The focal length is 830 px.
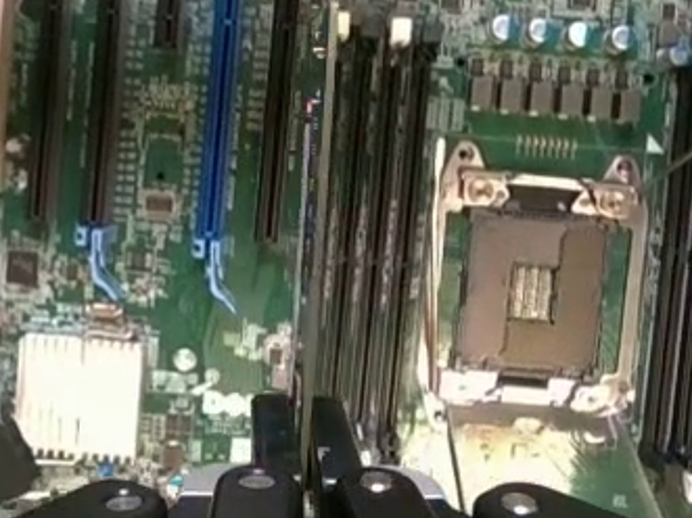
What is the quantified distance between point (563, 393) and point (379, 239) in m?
0.085

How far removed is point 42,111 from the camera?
271mm

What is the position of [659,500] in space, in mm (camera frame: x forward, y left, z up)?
(318, -110, -85)

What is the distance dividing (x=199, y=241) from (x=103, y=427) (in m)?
0.074

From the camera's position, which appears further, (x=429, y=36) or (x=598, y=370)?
(x=598, y=370)

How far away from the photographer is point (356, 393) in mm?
300

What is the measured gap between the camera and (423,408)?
30.5cm

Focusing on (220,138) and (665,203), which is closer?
(220,138)

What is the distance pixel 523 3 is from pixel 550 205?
0.237 ft

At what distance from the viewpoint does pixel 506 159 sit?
0.299 meters

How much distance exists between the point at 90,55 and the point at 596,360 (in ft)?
0.689

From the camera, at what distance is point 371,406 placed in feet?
0.988

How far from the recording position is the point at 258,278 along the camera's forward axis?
295 mm

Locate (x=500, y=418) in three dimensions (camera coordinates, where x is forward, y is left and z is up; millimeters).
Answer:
(298, -52, -54)

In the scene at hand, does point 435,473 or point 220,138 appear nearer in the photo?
point 220,138

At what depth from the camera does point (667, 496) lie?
0.315m

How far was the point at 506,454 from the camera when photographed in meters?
0.310

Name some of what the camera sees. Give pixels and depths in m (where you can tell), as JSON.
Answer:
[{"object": "ram", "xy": [316, 218]}, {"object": "CPU socket", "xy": [536, 280], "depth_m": 0.304}]
